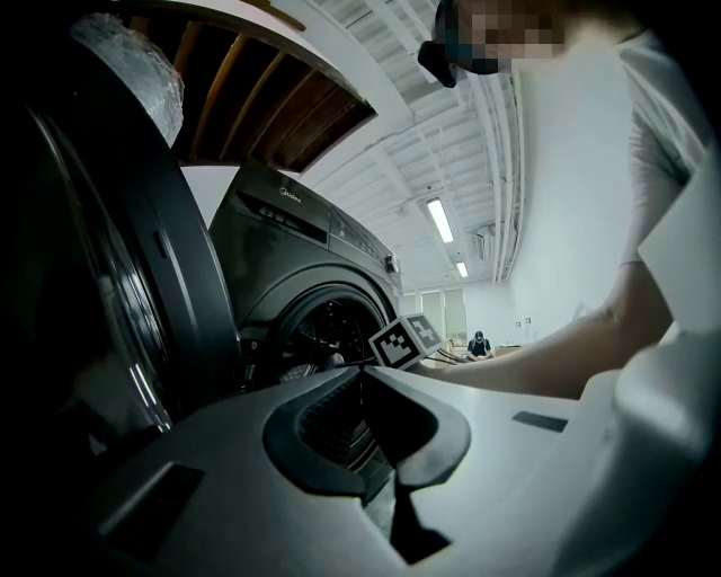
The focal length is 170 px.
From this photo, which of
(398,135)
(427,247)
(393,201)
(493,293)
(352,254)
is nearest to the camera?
(352,254)

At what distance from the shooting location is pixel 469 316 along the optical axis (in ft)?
15.428

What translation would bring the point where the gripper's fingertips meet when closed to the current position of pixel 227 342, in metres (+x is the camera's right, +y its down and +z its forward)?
(-0.139, 0.003, 0.033)

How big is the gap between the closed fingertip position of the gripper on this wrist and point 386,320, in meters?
0.396

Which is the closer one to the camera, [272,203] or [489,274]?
[272,203]

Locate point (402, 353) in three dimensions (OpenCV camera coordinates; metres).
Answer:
(0.063, 0.094, 0.227)

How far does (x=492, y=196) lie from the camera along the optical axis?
2087mm

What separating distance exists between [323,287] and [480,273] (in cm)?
601.5

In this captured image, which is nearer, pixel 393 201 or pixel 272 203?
pixel 272 203

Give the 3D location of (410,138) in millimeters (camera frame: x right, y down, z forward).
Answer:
(595, -1670, 1510)

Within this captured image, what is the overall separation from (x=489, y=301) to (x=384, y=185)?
4659 millimetres

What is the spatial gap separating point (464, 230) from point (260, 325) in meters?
3.793

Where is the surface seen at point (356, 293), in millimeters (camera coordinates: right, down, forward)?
(-3, 17, 410)

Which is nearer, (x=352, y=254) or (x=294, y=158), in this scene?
(x=352, y=254)

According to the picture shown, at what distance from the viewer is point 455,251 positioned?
3.822m

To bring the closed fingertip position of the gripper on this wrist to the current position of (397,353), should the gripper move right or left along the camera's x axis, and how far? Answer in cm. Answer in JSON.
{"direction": "right", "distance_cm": 4.8}

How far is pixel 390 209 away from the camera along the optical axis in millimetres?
2713

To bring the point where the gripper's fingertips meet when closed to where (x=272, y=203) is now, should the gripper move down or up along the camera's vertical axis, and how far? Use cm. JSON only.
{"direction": "up", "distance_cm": 19.9}

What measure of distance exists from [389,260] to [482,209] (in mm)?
3016

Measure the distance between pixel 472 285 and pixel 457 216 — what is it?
10.340 ft

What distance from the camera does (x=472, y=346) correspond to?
10.423 feet

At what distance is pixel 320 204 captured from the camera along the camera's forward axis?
1.139 ft

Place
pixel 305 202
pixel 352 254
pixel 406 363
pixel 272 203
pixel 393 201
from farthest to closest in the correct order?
pixel 393 201 → pixel 352 254 → pixel 305 202 → pixel 272 203 → pixel 406 363

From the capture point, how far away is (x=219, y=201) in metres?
1.219

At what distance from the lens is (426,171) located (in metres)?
1.929

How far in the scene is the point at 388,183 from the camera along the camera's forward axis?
2187 millimetres

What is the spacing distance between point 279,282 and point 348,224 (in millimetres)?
234
